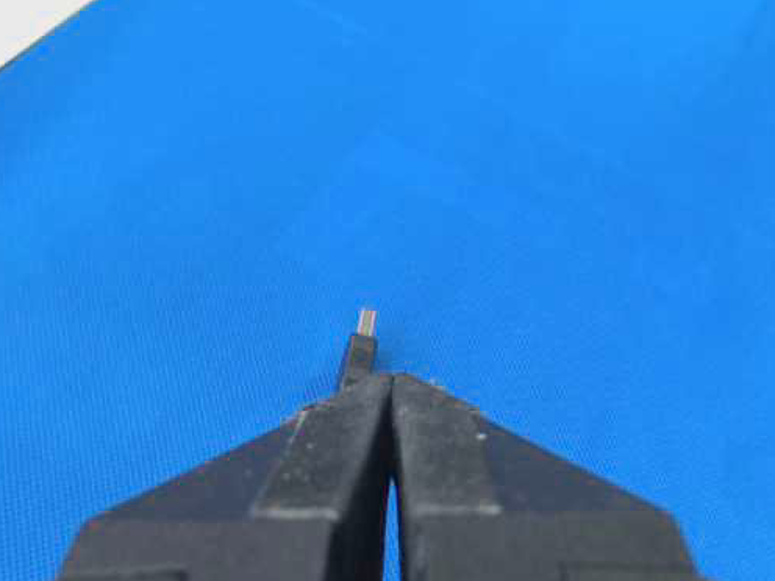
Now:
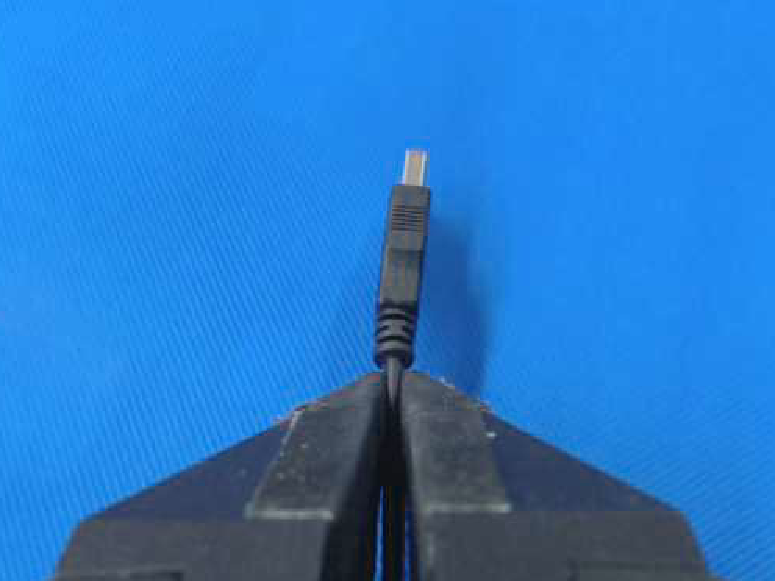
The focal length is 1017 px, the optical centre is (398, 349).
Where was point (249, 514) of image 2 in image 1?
on the gripper
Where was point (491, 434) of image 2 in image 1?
on the gripper
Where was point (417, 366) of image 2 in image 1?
hidden
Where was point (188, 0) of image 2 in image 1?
[257, 167]
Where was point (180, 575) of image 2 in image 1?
on the gripper
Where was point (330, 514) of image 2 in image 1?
on the gripper
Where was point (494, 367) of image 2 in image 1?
hidden
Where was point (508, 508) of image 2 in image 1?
on the gripper
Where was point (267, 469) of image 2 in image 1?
on the gripper
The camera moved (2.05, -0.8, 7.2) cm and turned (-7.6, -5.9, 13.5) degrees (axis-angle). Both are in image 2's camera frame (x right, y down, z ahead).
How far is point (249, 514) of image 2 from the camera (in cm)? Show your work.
In image 1: it moves with the camera, so can't triangulate
Estimated depth ≈ 9.0 cm
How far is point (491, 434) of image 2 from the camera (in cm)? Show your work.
In image 1: it moves with the camera, so can't triangulate
Estimated depth ≈ 11.8 cm
